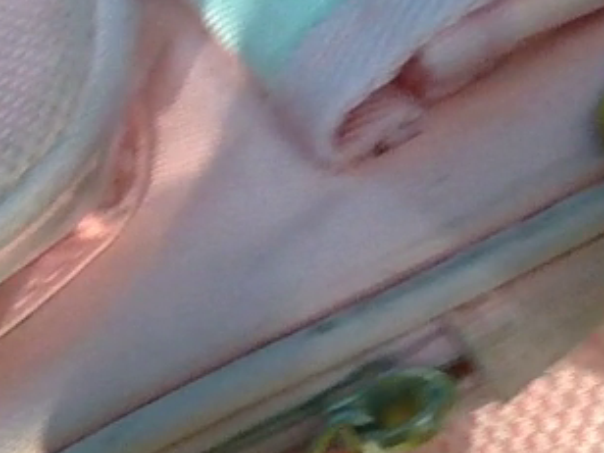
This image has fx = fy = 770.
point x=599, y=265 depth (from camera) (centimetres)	8.2
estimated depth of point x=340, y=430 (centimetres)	7.9
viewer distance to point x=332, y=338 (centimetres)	7.9
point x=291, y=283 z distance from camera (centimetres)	8.2
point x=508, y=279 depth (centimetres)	8.1
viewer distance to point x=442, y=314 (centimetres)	8.0
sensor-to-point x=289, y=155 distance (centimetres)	8.6
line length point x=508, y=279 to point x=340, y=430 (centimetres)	2.4
